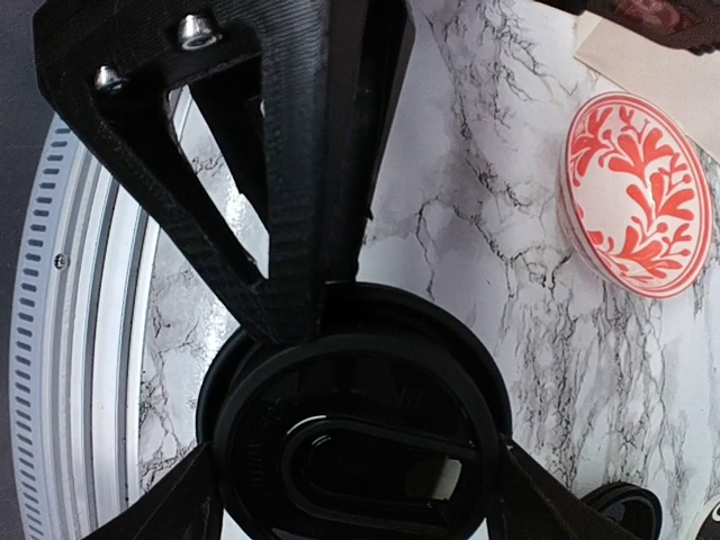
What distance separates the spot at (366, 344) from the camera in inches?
3.2
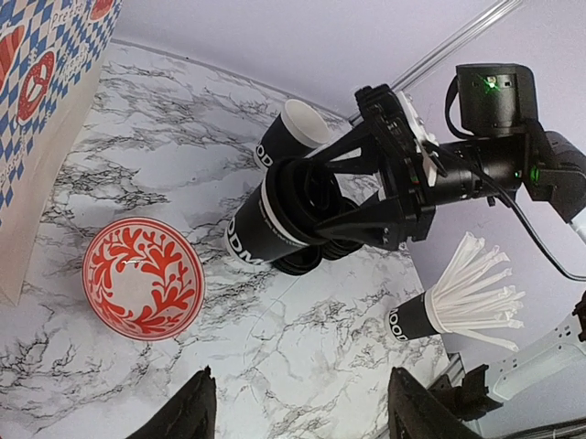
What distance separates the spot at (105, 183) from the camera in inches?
12.2
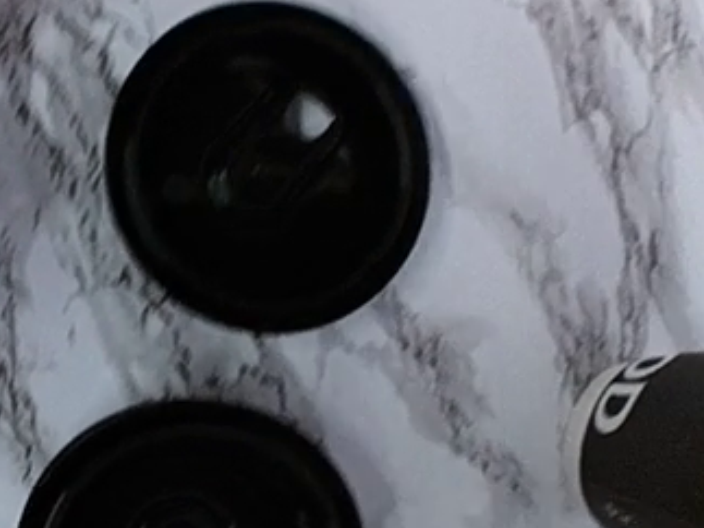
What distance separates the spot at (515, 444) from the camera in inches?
9.9
